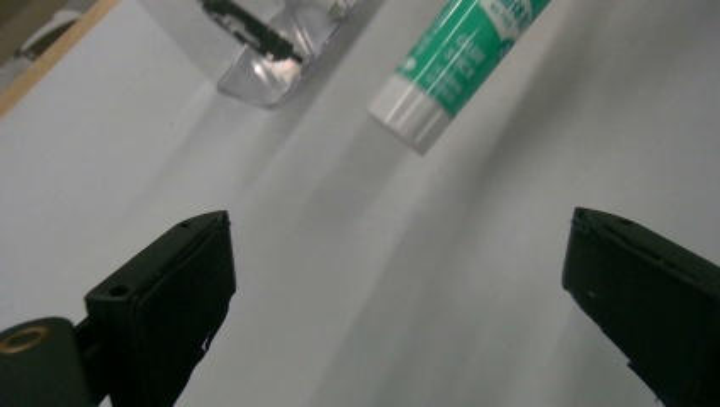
- Please tell me the depth of the surface at [472, 46] as seen from the camera. [meters] Round it. Number only.
= 0.11
- How much is the distance from the surface at [228, 151] to the surface at [82, 231] (meters)? Round it. Number only.
= 0.10
- Between the surface at [472, 46] and the surface at [522, 389], how far is it (meters)? Round it. Number only.
= 0.11
- Give the depth of the surface at [498, 121] relative to the camera. [meters] Round it. Number only.
= 0.17
